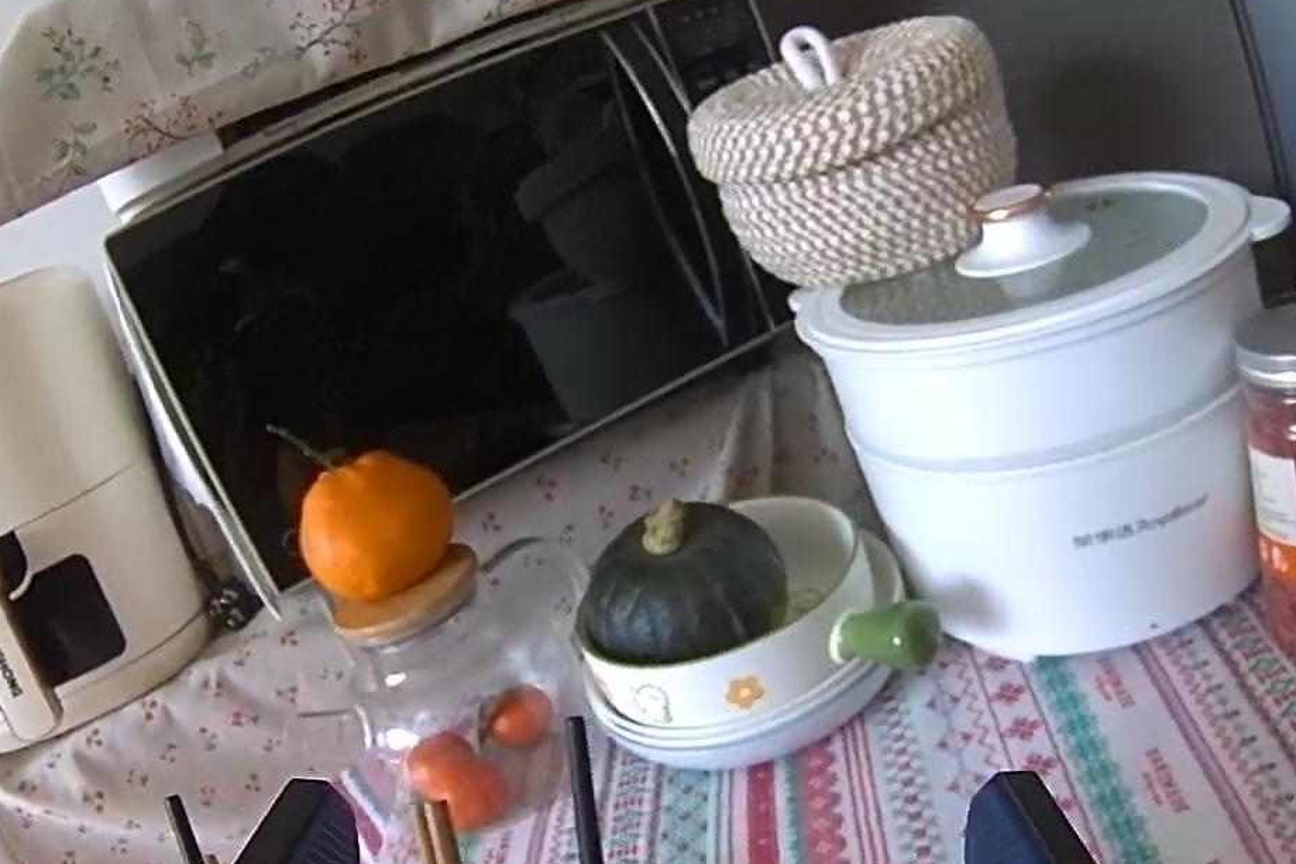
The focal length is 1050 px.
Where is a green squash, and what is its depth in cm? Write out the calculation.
Location: (688, 579)
Endpoints: (582, 599), (781, 559)
Span in the image = sqrt((781 - 582)**2 + (599 - 559)**2) = 203 px
Real span ~ 10.1 cm
Distance = focal length * real span / span in the image = 1050 * 10.1 / 203 = 52.2 cm
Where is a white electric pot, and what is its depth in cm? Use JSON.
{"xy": [1041, 396], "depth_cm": 40.7}
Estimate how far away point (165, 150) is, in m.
0.525
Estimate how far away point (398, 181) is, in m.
0.596
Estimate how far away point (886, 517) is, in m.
0.520
